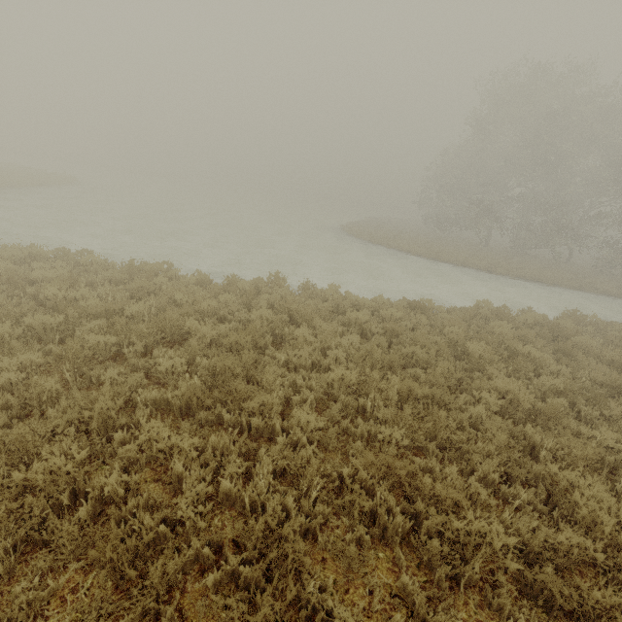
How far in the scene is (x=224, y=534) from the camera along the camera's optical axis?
11.5 ft

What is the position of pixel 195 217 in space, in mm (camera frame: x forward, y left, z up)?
(25625, 9489, 7728)

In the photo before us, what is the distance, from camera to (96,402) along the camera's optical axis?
13.6 feet

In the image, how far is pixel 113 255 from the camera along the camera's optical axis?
12938 mm

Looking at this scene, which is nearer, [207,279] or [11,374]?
[11,374]

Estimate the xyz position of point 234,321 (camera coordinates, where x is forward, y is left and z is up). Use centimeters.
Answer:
(831, 204, -27)

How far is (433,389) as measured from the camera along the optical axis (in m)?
6.04

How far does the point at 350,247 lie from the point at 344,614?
22192mm

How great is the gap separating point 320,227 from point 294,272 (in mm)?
17041

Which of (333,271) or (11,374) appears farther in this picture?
(333,271)

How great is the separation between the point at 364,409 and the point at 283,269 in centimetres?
1061

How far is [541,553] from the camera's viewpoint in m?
3.76

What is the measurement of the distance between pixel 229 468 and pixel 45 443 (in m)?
2.07

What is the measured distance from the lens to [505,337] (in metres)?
9.45

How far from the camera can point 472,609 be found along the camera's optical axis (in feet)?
10.6

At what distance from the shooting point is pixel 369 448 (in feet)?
16.5

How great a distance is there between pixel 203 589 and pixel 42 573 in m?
1.51

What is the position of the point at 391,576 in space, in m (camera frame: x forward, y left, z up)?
(3.38, -0.87, -2.89)

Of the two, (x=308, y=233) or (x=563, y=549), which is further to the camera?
(x=308, y=233)

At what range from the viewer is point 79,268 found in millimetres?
10250

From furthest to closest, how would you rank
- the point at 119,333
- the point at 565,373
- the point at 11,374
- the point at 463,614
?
1. the point at 565,373
2. the point at 119,333
3. the point at 11,374
4. the point at 463,614

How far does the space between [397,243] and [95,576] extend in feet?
84.2

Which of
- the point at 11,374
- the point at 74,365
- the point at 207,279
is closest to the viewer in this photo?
the point at 11,374
